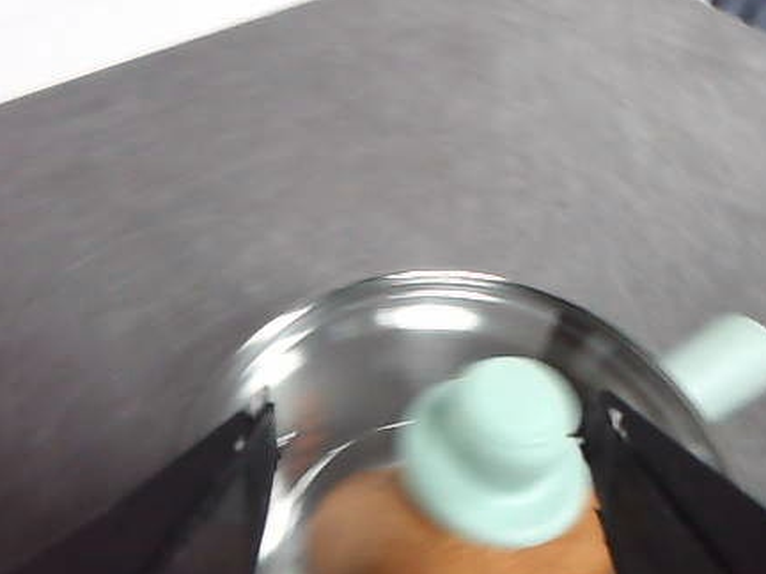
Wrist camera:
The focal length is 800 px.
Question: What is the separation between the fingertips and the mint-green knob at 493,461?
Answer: about 3 inches

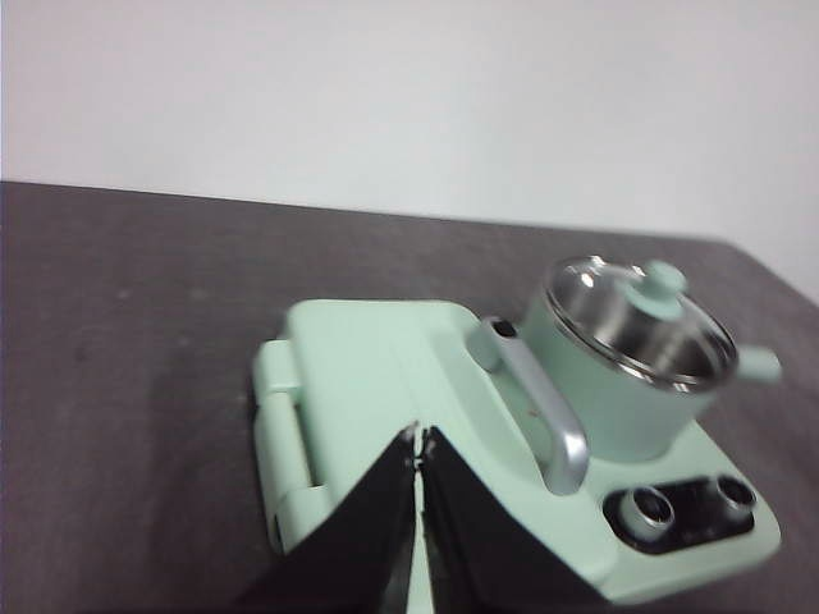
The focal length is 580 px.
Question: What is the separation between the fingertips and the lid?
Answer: about 15 inches

